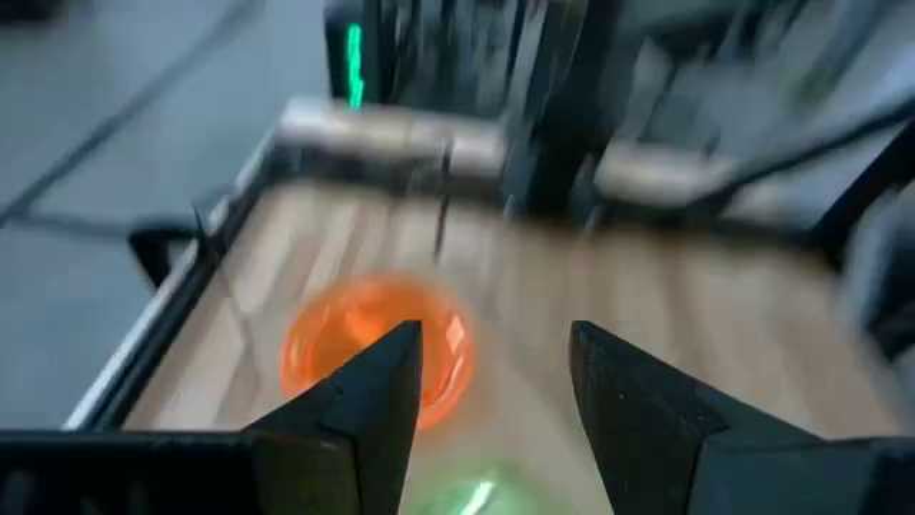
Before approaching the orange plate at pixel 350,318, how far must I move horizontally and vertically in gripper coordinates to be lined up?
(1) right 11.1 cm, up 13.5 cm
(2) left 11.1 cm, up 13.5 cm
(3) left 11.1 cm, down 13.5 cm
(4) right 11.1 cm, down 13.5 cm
3
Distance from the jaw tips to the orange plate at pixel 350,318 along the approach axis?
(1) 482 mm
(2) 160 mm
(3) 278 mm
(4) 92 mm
3
